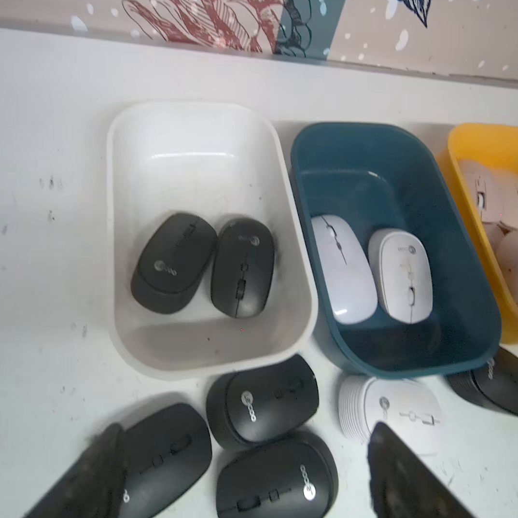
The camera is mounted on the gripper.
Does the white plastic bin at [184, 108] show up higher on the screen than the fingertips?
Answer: yes
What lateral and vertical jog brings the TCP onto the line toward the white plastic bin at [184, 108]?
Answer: left 6.1 cm, then up 6.1 cm
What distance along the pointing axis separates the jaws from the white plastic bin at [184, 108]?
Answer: 29.6 cm
